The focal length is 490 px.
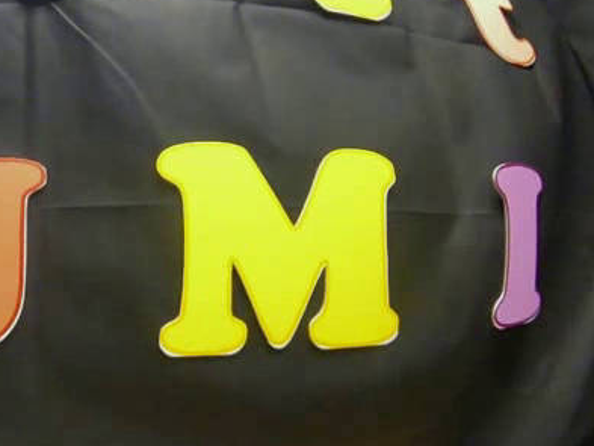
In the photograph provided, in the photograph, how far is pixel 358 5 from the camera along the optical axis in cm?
84.1

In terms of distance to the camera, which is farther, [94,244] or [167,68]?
[167,68]

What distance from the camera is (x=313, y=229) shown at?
0.678 metres

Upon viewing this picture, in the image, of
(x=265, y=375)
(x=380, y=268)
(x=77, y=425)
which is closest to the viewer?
(x=77, y=425)

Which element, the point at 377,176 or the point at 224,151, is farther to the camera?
the point at 377,176

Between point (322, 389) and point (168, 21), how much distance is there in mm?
641

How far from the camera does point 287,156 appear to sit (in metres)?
0.692

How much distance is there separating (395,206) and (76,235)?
0.472m

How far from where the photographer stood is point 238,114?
67.9 cm

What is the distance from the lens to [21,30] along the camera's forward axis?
0.600m

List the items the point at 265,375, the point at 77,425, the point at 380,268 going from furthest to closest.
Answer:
the point at 380,268 > the point at 265,375 > the point at 77,425

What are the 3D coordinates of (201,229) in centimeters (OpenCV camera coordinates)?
(-12.3, 0.9, 61.7)

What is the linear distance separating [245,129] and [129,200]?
0.205 metres

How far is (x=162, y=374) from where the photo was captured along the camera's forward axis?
56.6 cm

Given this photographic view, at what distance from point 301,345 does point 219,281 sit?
151 mm

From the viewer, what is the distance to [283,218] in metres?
0.664

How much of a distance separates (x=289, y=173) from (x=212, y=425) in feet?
1.308

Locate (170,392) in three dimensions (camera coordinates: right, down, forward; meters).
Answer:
(-0.150, 0.243, 0.567)

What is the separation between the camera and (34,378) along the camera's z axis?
1.625 feet

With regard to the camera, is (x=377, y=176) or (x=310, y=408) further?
(x=377, y=176)

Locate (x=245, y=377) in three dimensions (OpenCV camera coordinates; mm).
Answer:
(-58, 225, 609)

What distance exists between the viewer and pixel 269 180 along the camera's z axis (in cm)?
67.1

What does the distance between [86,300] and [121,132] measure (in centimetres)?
26.0
